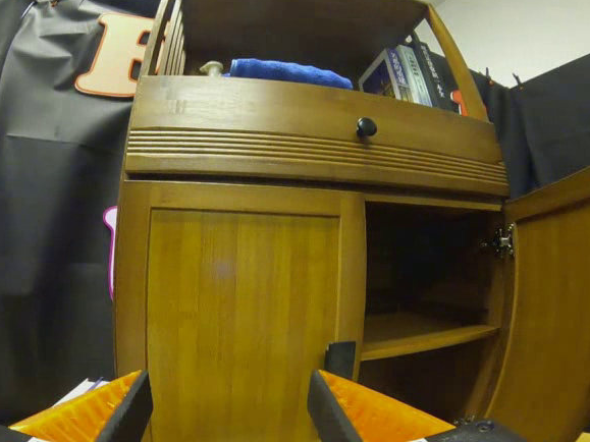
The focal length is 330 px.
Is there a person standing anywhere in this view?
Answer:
No, nobody is visible.
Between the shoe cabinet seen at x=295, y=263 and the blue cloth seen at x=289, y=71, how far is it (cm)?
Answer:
28.4
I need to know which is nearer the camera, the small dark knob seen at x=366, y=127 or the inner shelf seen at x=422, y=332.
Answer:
small dark knob
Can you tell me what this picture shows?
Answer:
A brown wooden cabinet with a drawer and one open door stands against a dark backdrop, with a few items on top and gripper fingers in the foreground.
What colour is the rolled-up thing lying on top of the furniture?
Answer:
Bright blue.
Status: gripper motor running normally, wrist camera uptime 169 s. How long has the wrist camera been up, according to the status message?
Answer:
The wrist camera has been up for 169 s.
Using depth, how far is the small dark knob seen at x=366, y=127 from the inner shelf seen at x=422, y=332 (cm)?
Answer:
32.6
